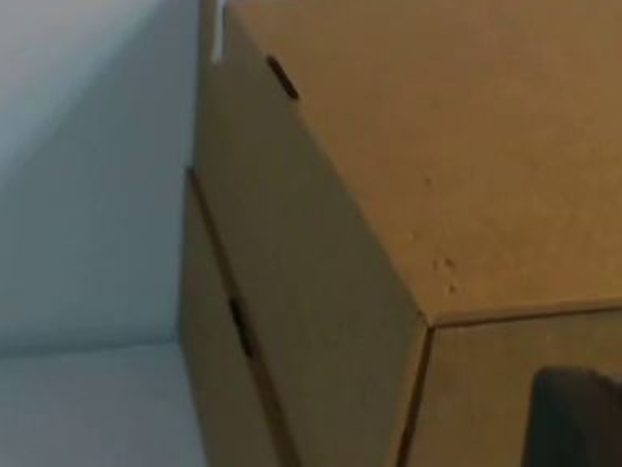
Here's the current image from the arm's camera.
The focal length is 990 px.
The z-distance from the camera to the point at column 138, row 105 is 21.0 in.
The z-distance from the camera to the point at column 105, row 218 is 22.3 in.
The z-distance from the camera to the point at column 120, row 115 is 21.0 in.
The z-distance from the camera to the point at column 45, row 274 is 22.6 in.
